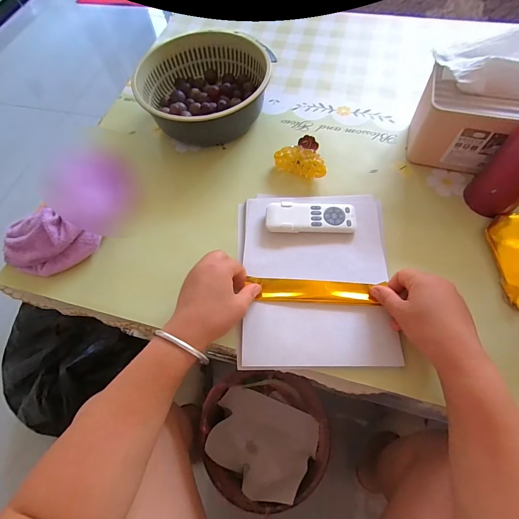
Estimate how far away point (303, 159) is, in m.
0.47
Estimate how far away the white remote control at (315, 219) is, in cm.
44.0
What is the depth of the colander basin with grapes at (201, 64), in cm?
54.8
